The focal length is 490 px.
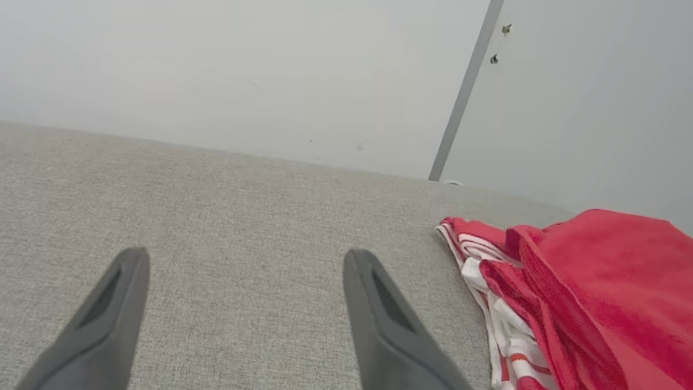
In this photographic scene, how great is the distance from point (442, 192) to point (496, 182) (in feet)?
1.077

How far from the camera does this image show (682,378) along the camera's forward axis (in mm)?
291

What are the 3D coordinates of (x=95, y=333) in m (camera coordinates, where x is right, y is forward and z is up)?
(-0.042, 0.077, -0.024)

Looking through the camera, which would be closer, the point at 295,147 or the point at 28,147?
the point at 28,147

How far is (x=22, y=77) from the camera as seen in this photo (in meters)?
0.535

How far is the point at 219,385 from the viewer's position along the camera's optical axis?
220 mm

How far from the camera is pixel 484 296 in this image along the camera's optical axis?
0.324 metres

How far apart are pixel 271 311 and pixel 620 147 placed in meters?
0.657

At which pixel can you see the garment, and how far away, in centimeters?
(628, 316), 30.0 centimeters

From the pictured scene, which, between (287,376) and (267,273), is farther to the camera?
(267,273)

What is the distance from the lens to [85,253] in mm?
263

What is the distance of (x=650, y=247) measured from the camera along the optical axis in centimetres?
34.2

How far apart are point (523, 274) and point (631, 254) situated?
0.245 ft

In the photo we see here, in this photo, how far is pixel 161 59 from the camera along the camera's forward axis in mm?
556

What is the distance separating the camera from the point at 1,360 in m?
0.195

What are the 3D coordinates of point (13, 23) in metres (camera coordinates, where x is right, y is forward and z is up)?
(-0.387, 0.506, 0.202)

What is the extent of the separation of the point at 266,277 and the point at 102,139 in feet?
0.746

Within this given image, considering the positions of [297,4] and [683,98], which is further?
[683,98]
